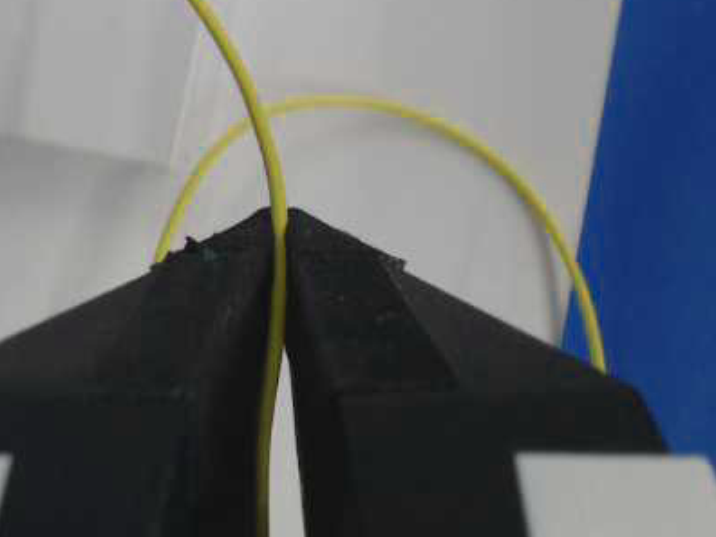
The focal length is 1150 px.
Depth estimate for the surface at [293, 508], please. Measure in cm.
About 25.0 cm.
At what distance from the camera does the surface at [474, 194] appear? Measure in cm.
Approximately 25.2 cm.
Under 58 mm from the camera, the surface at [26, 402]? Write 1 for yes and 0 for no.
0
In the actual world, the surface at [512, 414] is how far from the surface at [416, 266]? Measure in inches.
My estimate is 6.8 in.
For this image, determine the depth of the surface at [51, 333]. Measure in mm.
It's 93 mm away.
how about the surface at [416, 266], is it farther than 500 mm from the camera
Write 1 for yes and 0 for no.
0
